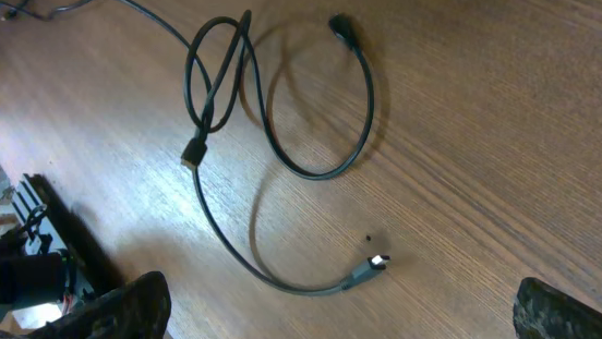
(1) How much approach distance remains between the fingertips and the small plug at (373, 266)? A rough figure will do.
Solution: 16 cm.
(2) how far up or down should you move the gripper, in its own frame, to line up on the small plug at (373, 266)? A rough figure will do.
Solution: Down: 13 cm.
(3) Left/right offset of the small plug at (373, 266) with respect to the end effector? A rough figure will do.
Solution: Right: 2 cm.
